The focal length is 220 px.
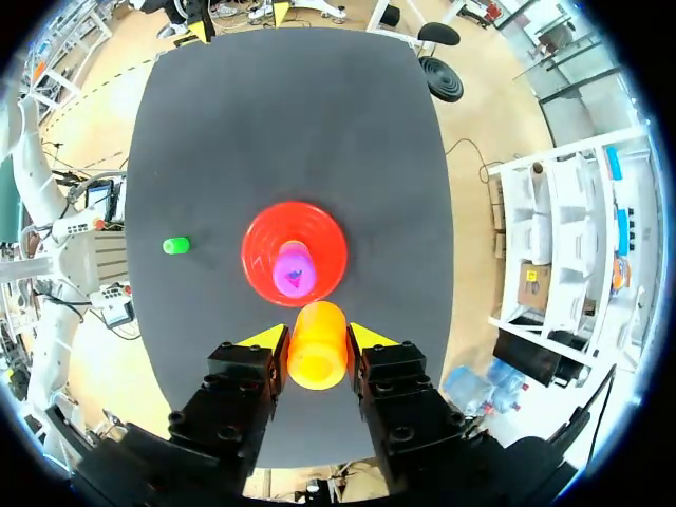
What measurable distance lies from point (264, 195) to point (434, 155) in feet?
1.12

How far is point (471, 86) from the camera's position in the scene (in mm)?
1161

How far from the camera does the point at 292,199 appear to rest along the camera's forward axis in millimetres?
365

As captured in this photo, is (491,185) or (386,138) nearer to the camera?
(386,138)

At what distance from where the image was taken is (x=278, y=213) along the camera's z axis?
0.34 m

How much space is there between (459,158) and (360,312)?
131.6cm

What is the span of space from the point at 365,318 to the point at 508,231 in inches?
52.63

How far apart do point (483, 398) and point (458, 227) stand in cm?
115.7

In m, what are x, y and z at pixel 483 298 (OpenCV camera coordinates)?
(1.093, 0.357, 1.239)

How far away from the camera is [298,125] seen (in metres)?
0.36

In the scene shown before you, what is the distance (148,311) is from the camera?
33.7 centimetres

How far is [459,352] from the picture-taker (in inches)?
48.85

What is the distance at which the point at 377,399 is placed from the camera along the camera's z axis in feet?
0.20

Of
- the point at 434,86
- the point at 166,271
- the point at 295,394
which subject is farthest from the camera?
the point at 434,86

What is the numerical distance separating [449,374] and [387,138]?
64.37 inches

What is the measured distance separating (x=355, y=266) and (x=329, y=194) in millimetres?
131

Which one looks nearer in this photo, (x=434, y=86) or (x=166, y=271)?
(x=166, y=271)

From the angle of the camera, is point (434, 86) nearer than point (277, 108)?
No

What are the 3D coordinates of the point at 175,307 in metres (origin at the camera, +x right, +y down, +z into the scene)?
(-0.286, 0.117, 0.346)

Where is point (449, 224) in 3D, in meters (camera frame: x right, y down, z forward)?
(0.249, -0.045, 0.399)

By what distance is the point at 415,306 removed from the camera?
1.311 ft

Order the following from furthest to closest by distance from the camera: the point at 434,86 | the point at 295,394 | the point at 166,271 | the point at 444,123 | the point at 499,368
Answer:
1. the point at 499,368
2. the point at 444,123
3. the point at 434,86
4. the point at 295,394
5. the point at 166,271

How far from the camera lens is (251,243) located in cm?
33.9
